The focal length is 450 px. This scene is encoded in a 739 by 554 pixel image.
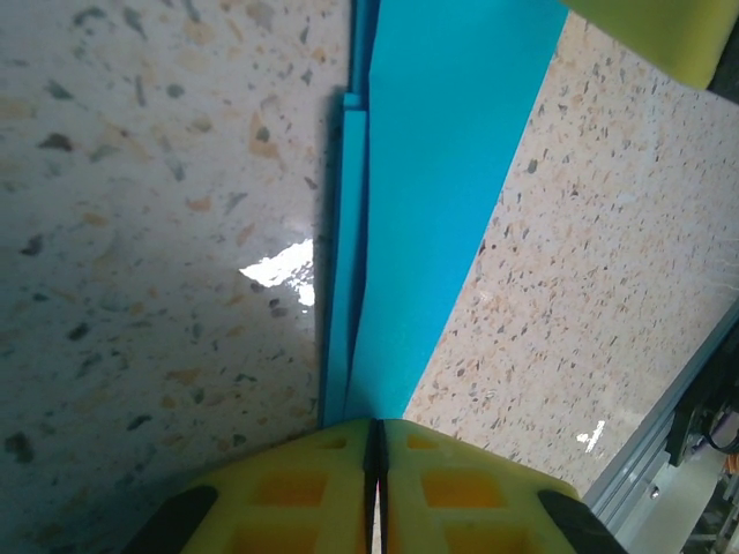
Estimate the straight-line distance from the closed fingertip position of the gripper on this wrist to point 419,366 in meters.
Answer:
0.018

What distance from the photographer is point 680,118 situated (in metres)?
0.153

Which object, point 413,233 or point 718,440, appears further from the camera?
point 718,440

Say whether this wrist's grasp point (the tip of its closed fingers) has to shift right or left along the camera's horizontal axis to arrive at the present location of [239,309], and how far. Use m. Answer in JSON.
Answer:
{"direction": "left", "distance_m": 0.020}

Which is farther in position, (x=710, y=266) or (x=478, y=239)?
(x=710, y=266)

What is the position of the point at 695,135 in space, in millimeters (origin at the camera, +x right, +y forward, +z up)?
(123, 168, 53)

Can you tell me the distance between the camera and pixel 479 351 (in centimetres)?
11.4

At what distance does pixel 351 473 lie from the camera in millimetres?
68

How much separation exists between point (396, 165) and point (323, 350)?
34mm

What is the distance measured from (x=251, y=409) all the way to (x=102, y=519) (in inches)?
0.96

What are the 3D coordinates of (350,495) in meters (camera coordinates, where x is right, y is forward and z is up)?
(-0.003, 0.062, -0.031)

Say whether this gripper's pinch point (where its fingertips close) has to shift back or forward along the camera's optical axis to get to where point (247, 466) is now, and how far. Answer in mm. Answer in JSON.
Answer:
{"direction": "back", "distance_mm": 23}

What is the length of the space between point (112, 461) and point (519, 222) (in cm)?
9.3

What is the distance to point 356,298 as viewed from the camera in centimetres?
7.9

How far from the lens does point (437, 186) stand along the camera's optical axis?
0.082 meters

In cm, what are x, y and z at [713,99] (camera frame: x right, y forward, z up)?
(13.0, 16.8, 6.7)

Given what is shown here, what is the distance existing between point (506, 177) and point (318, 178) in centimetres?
4.6

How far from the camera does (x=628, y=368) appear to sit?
0.681ft

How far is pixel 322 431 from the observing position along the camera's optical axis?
81 mm

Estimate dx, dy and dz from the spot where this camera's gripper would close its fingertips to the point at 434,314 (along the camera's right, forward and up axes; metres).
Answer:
(0.012, 0.000, 0.026)

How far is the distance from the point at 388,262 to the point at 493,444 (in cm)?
8.6

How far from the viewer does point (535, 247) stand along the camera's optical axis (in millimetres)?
116

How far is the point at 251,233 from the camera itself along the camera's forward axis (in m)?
0.063

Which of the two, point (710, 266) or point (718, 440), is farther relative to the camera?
point (718, 440)

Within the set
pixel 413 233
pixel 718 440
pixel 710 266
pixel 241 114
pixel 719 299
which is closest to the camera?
pixel 241 114

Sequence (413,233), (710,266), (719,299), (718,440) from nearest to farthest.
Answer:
(413,233) < (710,266) < (719,299) < (718,440)
